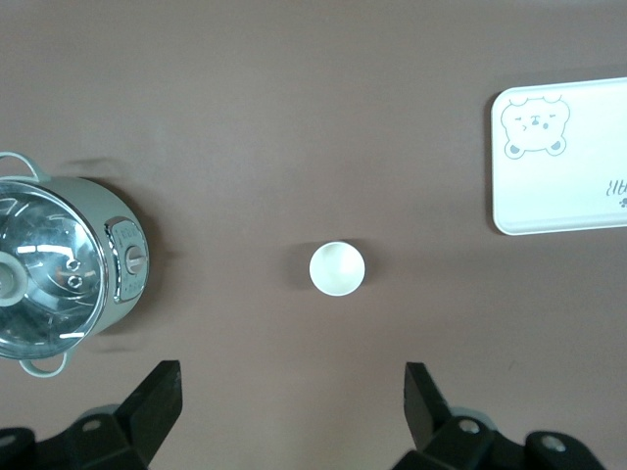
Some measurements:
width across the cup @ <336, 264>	3.0 inches
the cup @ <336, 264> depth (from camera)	20.9 inches
